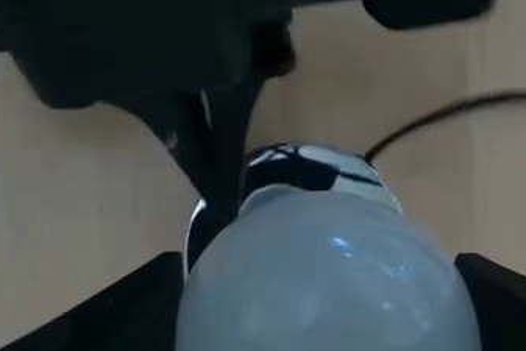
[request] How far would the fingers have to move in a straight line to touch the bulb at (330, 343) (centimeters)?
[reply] 2.6
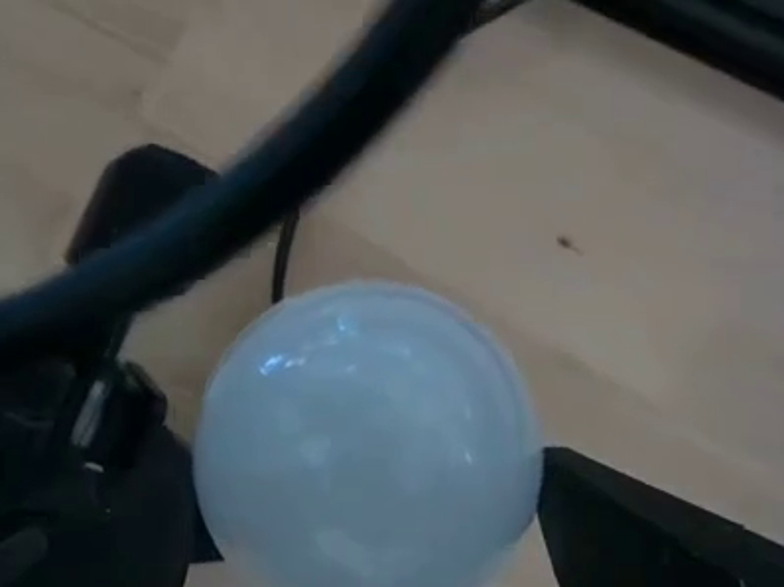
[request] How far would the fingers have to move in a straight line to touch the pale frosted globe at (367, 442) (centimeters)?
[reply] 1.0
